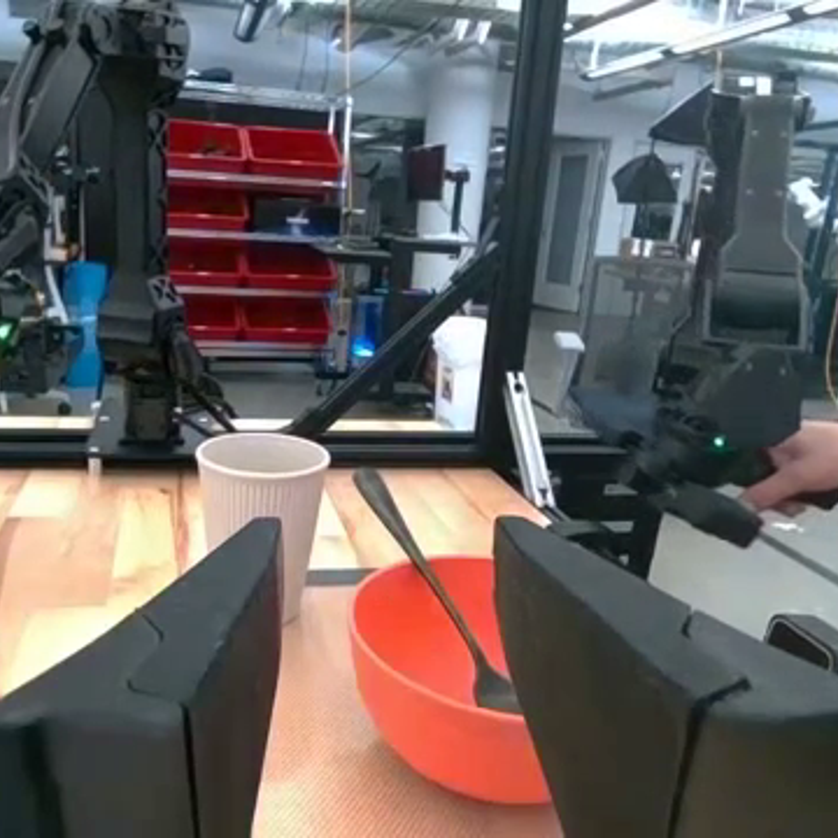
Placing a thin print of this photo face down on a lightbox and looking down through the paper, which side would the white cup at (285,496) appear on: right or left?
right
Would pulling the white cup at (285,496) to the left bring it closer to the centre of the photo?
no
